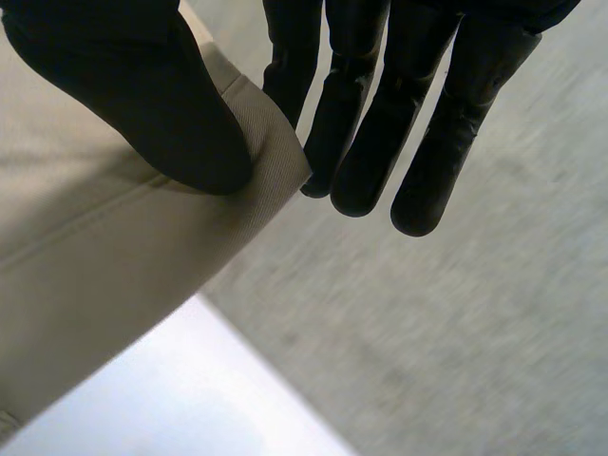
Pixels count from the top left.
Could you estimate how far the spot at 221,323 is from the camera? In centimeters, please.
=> 75 centimeters
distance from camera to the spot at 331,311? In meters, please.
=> 0.70 meters
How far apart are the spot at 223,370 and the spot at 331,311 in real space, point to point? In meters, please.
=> 0.22 meters
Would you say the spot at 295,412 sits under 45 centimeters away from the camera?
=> no
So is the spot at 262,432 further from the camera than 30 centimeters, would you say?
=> yes
